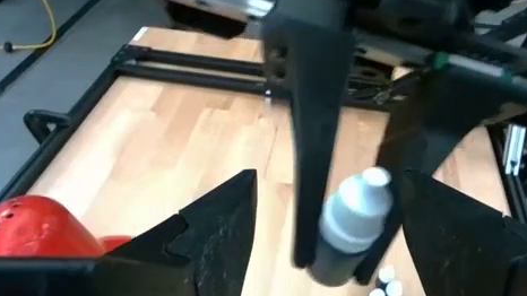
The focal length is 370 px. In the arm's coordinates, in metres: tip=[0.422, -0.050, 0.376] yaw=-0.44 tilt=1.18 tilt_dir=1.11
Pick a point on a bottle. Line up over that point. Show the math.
Bottle: pixel (357, 206)
Going straight down, the gripper lands at: (327, 208)
Offset right in the image: about 0.006 m
Offset up in the image: about -0.010 m
Image right, in the arm's axes = (cos(yaw), sin(yaw)) = (cos(-0.44), sin(-0.44)) = (0.905, -0.426)
Image up, in the arm's axes = (-sin(yaw), cos(yaw)) = (0.426, 0.905)
Move = offset right * image right + offset up * image up = 0.006 * (0.905, -0.426) + (-0.010) * (0.426, 0.905) = (0.001, -0.012) m
New position = tip + move = (0.422, -0.050) + (0.001, -0.012) = (0.423, -0.062) m
Length of the move = sqrt(0.001^2 + (-0.012)^2) = 0.012 m
Lined up before the move (within 0.02 m)? 0.012 < 0.02, so yes
